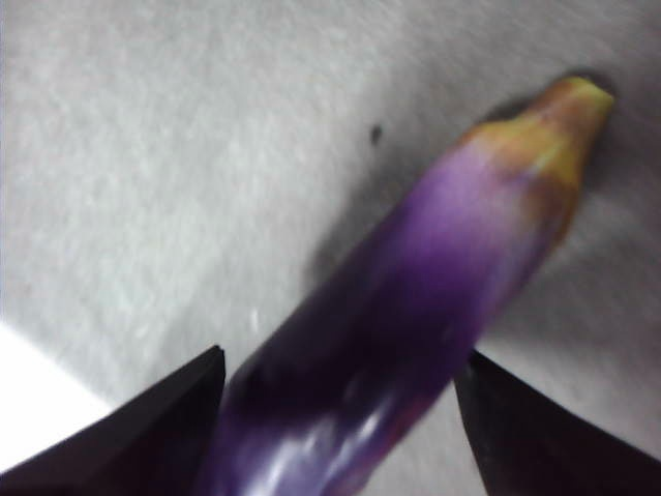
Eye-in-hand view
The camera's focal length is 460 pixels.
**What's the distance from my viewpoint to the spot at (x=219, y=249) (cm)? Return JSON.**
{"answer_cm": 14.9}

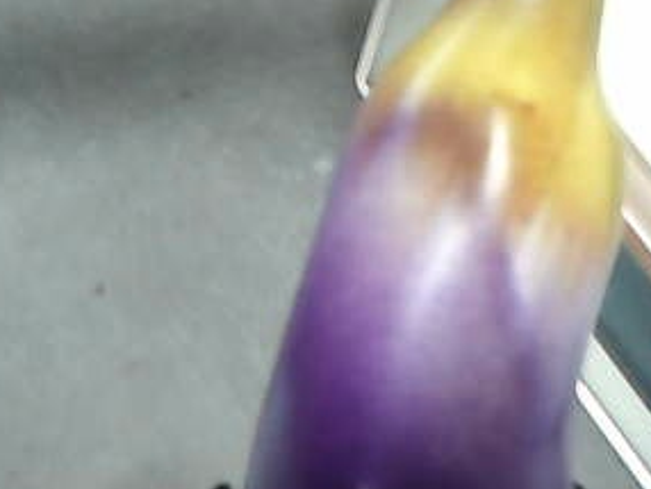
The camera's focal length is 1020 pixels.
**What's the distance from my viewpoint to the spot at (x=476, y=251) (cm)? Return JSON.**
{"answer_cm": 8.5}

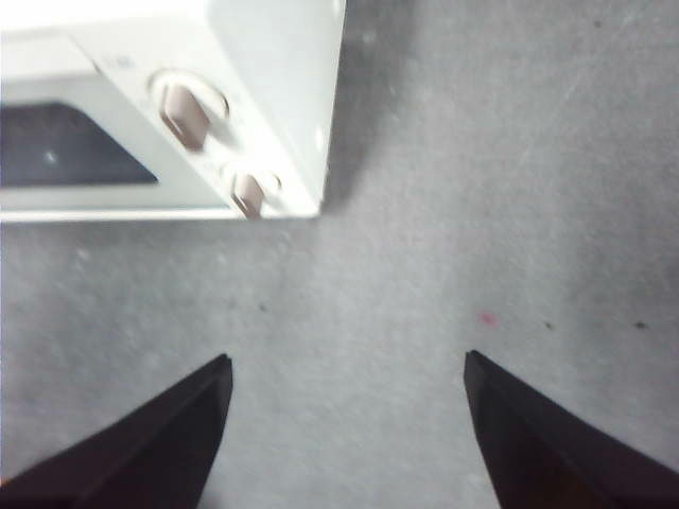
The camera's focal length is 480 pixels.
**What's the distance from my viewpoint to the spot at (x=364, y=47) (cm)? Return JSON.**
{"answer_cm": 42.9}

